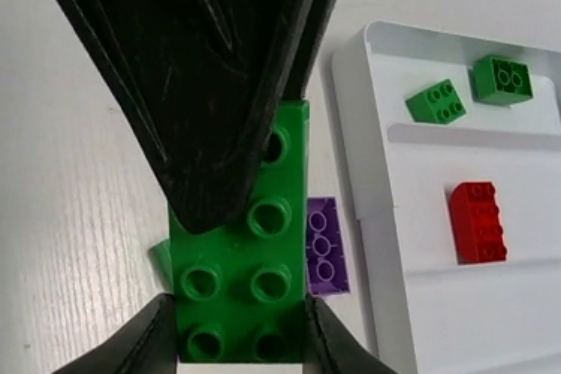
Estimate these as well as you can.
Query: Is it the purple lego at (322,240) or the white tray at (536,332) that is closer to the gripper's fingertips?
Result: The purple lego.
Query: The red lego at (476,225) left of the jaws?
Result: Nope.
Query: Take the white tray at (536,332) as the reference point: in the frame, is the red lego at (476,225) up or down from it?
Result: Up.
